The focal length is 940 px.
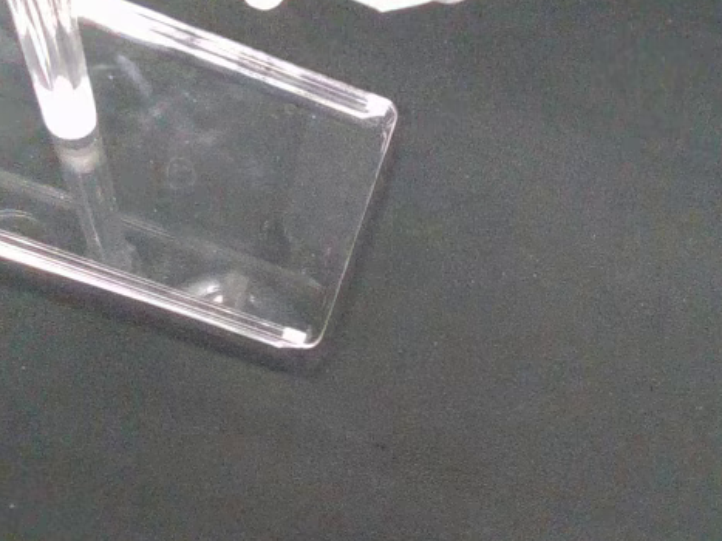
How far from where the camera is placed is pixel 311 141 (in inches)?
12.92

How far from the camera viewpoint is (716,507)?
1.012ft

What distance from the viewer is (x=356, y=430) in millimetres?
298

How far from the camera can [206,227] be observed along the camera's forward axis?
31.2 centimetres

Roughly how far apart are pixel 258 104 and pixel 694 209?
16.2 centimetres

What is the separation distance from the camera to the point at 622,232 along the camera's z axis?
338 mm

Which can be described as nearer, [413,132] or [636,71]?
[413,132]

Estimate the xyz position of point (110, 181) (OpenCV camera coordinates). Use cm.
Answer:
(-8.1, -2.9, 31.2)

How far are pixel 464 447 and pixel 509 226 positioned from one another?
0.081 m

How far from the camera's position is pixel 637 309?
328 millimetres

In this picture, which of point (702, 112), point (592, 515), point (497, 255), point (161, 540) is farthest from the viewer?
point (702, 112)

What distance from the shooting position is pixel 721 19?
0.377 metres

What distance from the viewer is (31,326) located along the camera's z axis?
29.4 cm

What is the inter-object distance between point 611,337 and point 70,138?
0.629 feet

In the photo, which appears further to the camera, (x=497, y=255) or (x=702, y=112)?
(x=702, y=112)

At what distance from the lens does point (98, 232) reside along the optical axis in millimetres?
306

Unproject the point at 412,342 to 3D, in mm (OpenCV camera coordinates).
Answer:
(17, 24, 311)

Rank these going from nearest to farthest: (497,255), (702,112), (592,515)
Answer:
(592,515), (497,255), (702,112)

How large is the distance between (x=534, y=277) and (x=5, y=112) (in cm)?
18.3

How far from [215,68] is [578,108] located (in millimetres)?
133

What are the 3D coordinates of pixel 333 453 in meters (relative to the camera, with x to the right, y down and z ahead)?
(-0.009, 0.058, 0.295)

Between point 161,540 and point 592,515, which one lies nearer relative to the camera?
point 161,540

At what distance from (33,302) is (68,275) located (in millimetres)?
13
